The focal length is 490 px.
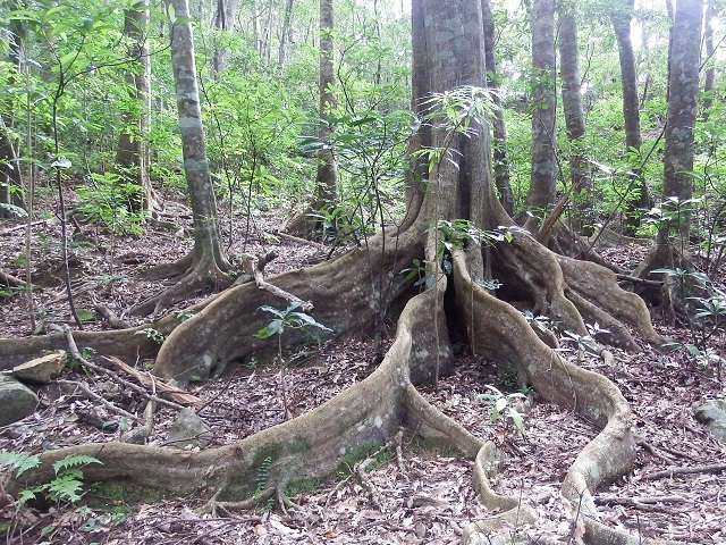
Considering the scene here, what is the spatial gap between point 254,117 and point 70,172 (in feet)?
27.6

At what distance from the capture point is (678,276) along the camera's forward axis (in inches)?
255

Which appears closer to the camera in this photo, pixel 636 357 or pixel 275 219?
pixel 636 357

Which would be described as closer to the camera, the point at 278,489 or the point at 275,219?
the point at 278,489

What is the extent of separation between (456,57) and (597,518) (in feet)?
17.5

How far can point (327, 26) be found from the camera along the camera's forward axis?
11.6 meters

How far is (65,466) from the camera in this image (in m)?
3.38

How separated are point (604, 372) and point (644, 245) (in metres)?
5.92

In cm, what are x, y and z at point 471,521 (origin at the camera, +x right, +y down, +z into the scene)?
(61, 141, 279)

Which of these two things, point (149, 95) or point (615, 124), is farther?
point (615, 124)

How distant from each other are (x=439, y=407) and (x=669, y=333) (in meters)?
3.43

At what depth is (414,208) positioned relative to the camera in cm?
650

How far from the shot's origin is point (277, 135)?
822 cm

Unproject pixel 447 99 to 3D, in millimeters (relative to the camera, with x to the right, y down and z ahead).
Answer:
(614, -1256, 3570)

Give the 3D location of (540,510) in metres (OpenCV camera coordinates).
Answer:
(0.99, 1.33, 2.76)

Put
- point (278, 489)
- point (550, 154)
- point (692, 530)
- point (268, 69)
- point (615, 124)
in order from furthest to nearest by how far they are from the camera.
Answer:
point (268, 69) > point (615, 124) > point (550, 154) > point (278, 489) > point (692, 530)

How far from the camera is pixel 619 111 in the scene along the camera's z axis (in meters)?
15.8

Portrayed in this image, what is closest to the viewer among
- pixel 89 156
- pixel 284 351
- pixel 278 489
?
pixel 278 489

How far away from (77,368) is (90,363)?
0.24 m

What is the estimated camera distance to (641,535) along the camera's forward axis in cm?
250

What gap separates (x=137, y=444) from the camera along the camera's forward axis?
388cm

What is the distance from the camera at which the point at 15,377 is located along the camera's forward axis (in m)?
4.79

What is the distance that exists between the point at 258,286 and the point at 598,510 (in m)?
4.15
